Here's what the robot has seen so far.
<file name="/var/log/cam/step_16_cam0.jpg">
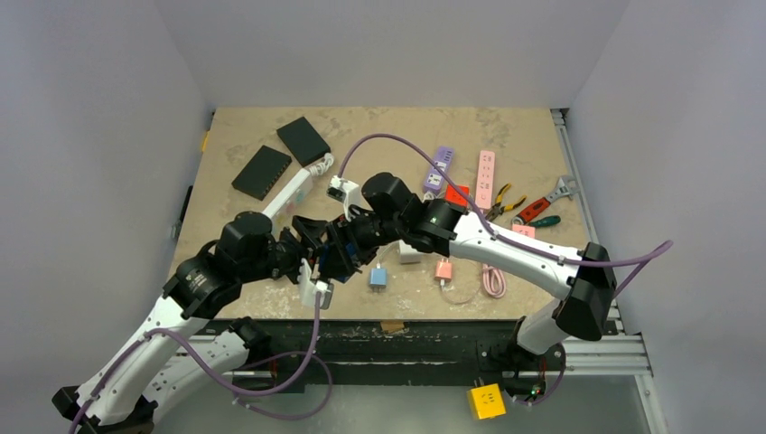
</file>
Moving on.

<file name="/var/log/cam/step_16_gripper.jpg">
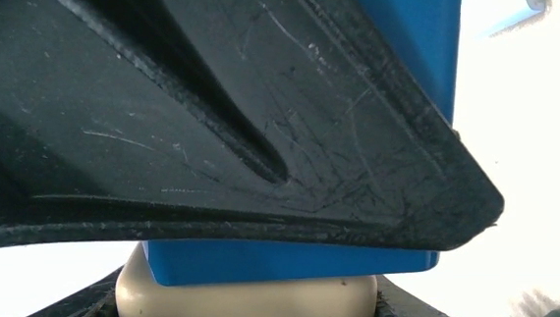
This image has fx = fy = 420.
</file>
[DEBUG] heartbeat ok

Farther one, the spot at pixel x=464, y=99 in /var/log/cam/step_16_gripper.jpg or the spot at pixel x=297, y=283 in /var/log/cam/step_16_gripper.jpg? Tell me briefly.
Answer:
Looks like the spot at pixel x=464, y=99 in /var/log/cam/step_16_gripper.jpg.
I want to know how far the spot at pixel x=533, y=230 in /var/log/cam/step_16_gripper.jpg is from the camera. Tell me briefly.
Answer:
Roughly 30.0 cm from the viewpoint.
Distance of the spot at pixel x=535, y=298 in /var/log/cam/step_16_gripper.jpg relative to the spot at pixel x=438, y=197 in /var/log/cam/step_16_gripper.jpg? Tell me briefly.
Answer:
Around 30.8 cm, point to point.
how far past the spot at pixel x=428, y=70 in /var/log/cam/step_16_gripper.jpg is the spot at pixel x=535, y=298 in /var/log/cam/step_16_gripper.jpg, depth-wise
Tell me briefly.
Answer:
Looks like 23.6 cm.
